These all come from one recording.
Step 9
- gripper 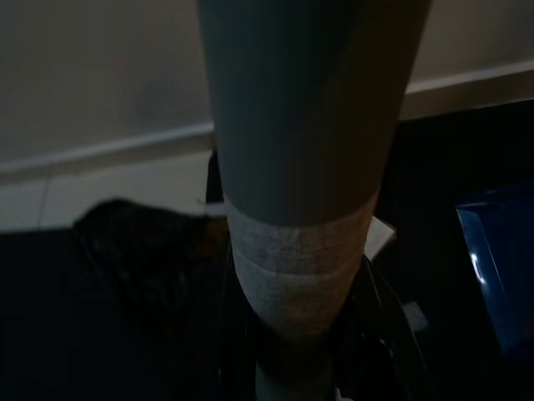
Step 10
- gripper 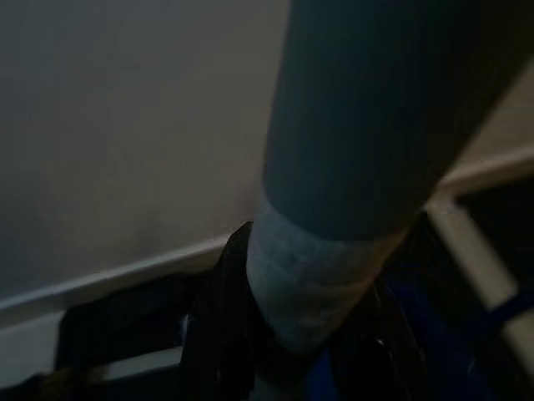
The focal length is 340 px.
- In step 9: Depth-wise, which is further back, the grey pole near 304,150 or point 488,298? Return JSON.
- {"answer": "point 488,298"}
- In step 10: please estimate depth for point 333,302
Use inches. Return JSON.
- {"answer_in": 2.4}
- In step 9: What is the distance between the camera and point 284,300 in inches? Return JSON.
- {"answer_in": 2.4}
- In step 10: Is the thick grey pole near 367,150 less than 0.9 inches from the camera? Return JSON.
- {"answer": false}
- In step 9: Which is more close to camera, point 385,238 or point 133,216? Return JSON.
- {"answer": "point 385,238"}
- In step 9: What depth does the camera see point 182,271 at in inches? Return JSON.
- {"answer_in": 26.2}
